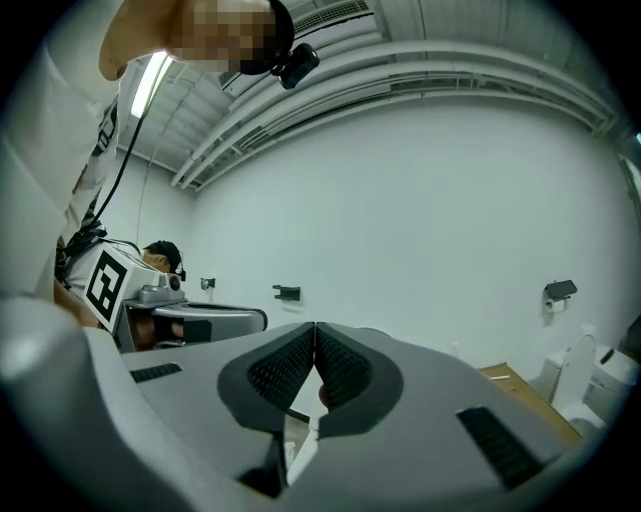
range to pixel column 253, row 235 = 129 cm
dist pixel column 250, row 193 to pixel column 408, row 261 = 151 cm
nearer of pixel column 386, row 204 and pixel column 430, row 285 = pixel column 430, row 285
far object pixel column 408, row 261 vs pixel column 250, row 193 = pixel column 250, row 193
